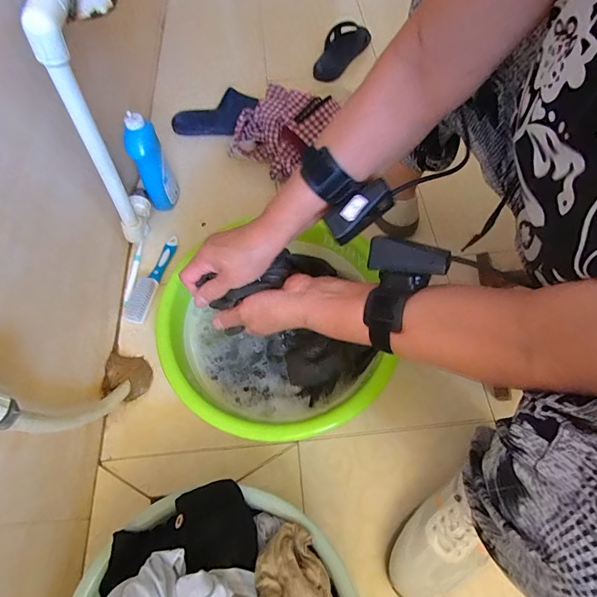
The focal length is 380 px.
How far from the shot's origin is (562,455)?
0.192 metres

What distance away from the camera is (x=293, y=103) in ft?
2.475

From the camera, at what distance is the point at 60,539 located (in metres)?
0.474

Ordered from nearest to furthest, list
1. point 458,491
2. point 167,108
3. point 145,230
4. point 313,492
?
point 458,491
point 313,492
point 145,230
point 167,108

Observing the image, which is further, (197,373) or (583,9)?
(197,373)

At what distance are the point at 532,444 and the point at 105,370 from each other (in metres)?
0.604

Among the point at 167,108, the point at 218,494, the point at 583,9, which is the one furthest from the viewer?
the point at 167,108

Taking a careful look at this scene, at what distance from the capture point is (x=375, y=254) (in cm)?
35.3

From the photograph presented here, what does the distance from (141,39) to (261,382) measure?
1.563 m

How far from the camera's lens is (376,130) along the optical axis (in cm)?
35.2

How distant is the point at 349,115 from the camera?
35.6 cm

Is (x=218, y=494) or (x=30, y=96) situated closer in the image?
(x=218, y=494)

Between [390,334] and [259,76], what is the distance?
6.943 ft

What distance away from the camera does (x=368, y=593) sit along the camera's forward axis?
1.578 ft

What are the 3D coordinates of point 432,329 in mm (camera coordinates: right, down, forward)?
(107, 25, 302)

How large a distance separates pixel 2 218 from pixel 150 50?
4.802 feet

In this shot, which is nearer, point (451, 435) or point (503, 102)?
point (503, 102)

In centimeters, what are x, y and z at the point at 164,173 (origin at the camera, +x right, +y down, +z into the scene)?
(-25.7, -23.8, 72.7)

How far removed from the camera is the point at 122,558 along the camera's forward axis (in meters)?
0.400

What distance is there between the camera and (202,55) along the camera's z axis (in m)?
1.794

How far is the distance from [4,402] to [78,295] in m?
0.264

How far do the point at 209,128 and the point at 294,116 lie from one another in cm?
24.1

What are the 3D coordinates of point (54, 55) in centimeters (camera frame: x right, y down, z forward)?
(-26.3, -26.3, 41.1)
